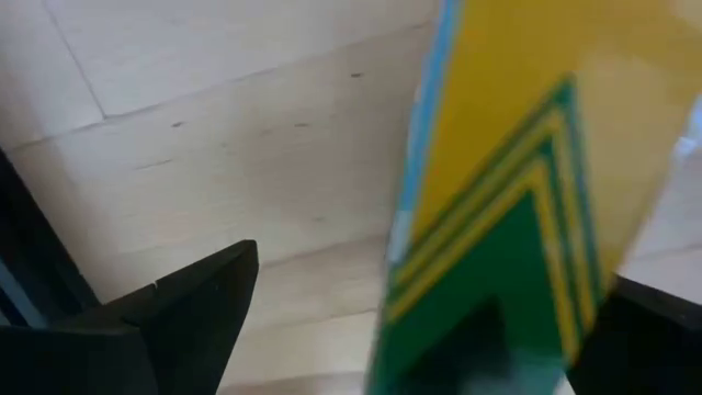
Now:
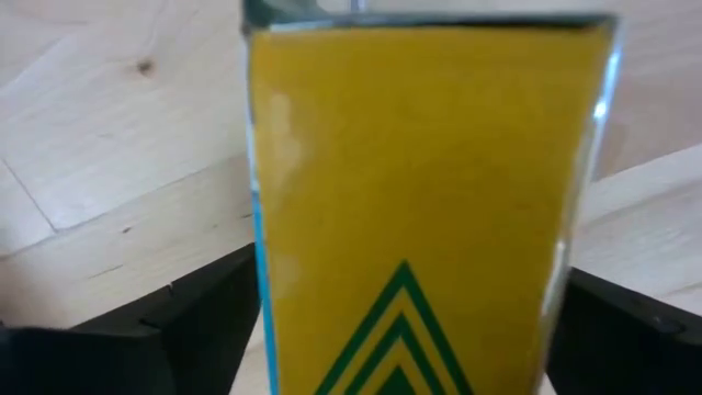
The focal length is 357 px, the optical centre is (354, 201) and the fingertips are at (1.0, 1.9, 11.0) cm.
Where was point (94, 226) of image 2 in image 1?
[146, 117]
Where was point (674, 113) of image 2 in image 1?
out of view
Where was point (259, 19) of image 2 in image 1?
out of view
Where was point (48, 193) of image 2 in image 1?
[106, 76]
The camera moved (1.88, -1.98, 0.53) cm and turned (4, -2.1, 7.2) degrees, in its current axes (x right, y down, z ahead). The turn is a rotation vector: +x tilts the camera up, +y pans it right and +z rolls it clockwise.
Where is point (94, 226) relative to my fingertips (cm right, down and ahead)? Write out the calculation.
Same point in image 1: (146, 117)
Lens distortion: small
Without the rotation = (146, 117) rotated by (-4, 2.1, -7.2) degrees = (158, 169)
Parallax in x = 158 - 94 = 64 px
Pixels from centre = 158 - 354 = -196 px
Depth = (focal length × move right - pixels from centre × move ahead) / parallax = (357 × 1.88 - (-196) × 0.53) / 64 = (671.16 - (-103.88)) / 64 = 775.04 / 64 = 12.1 cm
Right of the camera = (x - centre x) × depth / focal length = (94 - 354) × 12.1 / 357 = -8.8 cm
Down from the camera = (y - centre y) × depth / focal length = (226 - 201) × 12.1 / 357 = 0.8 cm
From the fingertips = (right, down, depth) - fingertips = (-8.8, 0.8, 12.1) - (1.0, 1.9, 11.0) = (-9.8, -1.1, 1.1) cm
Is that point where the fingertips would close? no
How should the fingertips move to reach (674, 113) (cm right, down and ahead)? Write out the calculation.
Same point in image 1: out of view, so can't triangulate
Depth by eye ≈ 9.8 cm
Right of the camera ≈ 9.0 cm
Down from the camera ≈ -2.5 cm
From the fingertips = (right, down, depth) - fingertips = (9.0, -2.5, 9.8) - (1.0, 1.9, 11.0) = (8.0, -4.4, -1.2) cm
Is that point where the fingertips would close? no
